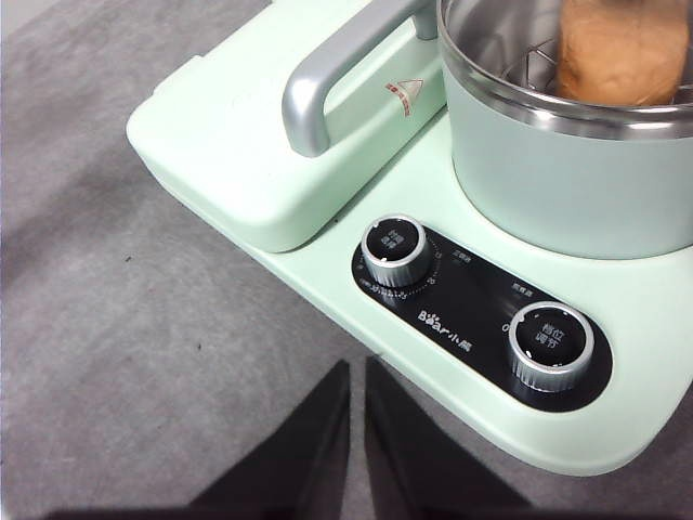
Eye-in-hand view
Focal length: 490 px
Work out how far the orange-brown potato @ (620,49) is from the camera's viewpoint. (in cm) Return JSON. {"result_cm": 19.9}
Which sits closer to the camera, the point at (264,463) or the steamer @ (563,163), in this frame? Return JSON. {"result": "point at (264,463)"}
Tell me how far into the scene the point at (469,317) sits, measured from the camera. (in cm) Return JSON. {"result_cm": 23.4}
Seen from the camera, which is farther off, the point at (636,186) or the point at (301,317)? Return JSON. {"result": "point at (301,317)"}
